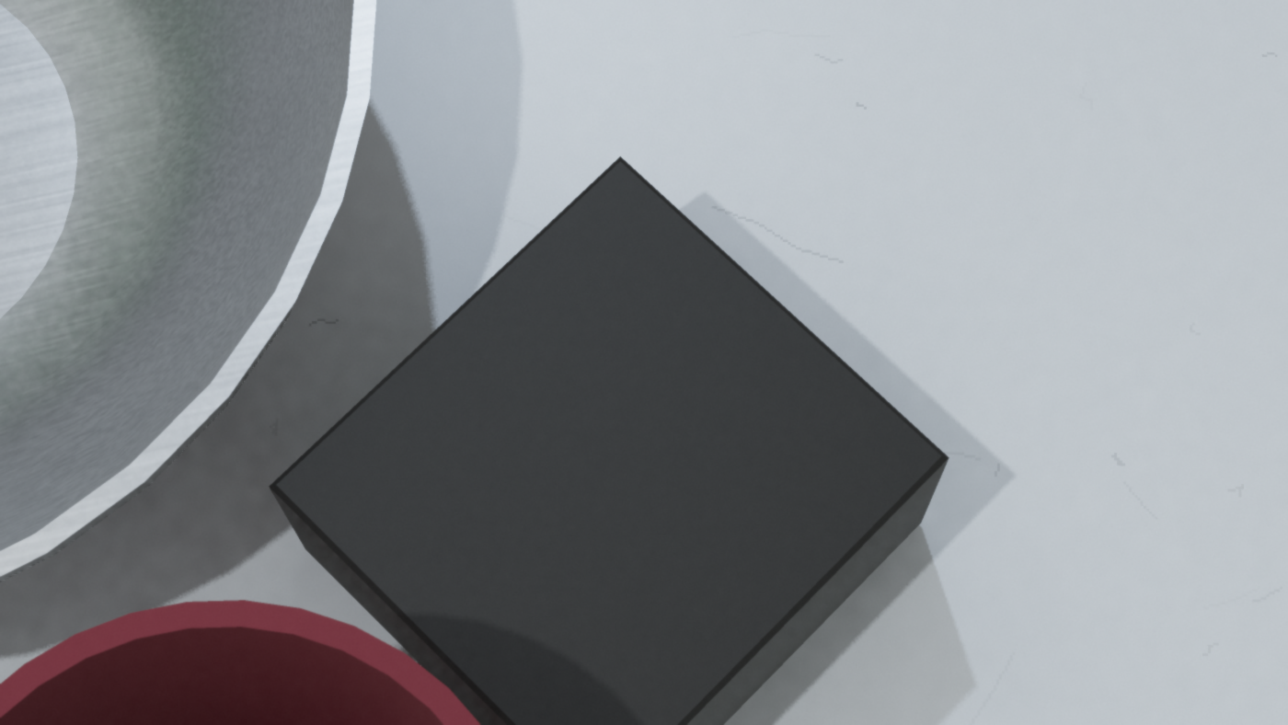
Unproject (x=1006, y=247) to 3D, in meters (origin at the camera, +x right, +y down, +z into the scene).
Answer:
(0.056, -0.018, 0.380)

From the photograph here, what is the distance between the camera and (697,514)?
328mm

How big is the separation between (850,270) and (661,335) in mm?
53

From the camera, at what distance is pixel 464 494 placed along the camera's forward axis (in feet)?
1.081

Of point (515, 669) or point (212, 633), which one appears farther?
point (515, 669)

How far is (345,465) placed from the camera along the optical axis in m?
0.331

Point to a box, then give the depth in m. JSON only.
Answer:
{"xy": [612, 479], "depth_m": 0.330}

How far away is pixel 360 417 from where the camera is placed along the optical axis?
33.3cm

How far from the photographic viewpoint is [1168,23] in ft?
1.284

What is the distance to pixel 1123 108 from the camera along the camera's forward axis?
0.387m

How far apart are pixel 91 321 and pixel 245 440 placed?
2.9 centimetres

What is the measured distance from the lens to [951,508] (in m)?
0.368

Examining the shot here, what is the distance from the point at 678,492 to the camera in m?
0.329

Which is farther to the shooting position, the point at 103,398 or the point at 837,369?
the point at 103,398

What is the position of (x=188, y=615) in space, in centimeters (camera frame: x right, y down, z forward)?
(-5.0, 2.8, 27.3)

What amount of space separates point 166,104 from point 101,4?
2.1 centimetres

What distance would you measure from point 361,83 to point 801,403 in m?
0.073

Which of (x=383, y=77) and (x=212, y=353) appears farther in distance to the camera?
(x=383, y=77)
